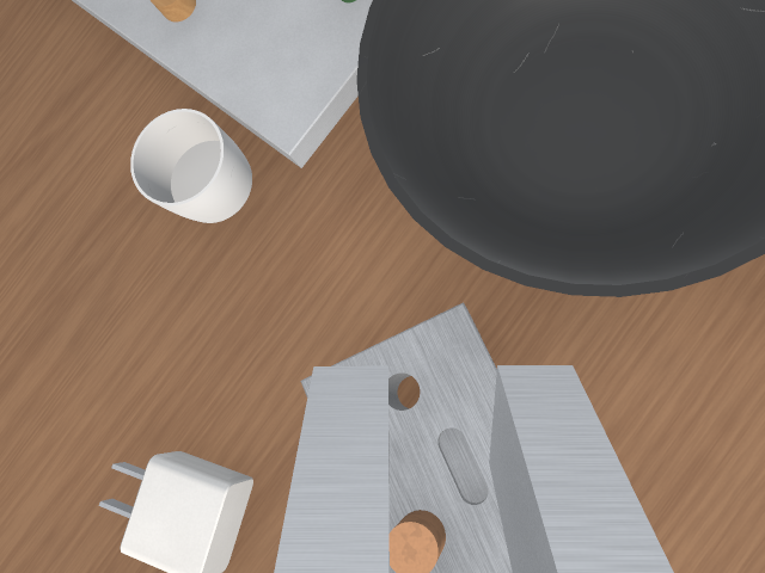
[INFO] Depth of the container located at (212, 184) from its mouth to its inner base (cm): 2.2
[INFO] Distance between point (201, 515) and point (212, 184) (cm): 10.5
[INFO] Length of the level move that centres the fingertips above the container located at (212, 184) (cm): 12.6
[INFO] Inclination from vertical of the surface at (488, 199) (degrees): 50
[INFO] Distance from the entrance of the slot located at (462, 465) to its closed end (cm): 0.4
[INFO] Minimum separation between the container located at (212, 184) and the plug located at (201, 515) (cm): 8.1
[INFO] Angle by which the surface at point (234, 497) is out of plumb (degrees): 0
